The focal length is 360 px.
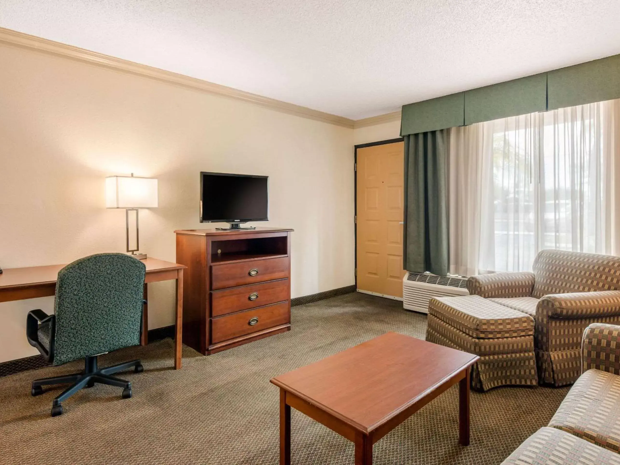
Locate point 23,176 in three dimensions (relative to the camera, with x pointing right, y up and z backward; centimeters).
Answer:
(-202, 39, -254)

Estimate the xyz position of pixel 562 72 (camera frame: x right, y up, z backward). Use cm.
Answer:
(214, 136, -307)

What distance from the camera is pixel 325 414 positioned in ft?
4.32

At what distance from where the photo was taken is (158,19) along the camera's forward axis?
7.50 feet

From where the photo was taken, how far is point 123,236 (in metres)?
3.02

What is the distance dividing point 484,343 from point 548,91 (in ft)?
7.65

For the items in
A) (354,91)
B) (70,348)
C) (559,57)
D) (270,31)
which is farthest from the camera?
(354,91)

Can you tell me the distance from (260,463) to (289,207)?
289 centimetres

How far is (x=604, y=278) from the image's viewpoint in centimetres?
249

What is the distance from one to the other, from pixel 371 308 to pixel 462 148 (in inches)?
79.6

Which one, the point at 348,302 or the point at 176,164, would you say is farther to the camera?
the point at 348,302

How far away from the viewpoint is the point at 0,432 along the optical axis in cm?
185

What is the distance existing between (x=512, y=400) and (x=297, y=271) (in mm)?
2591

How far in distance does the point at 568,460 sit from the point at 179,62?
332cm

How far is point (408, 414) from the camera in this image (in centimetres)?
135

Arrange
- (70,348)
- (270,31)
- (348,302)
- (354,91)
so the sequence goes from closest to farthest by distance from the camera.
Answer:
(70,348)
(270,31)
(354,91)
(348,302)

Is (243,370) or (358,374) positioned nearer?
(358,374)

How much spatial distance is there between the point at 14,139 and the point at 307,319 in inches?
112

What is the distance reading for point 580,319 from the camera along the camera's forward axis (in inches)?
90.1

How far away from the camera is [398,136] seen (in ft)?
14.4

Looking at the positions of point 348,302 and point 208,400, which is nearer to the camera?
point 208,400

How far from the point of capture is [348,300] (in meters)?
4.56

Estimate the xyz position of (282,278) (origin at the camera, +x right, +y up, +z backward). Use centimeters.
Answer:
(-26, -43, -339)
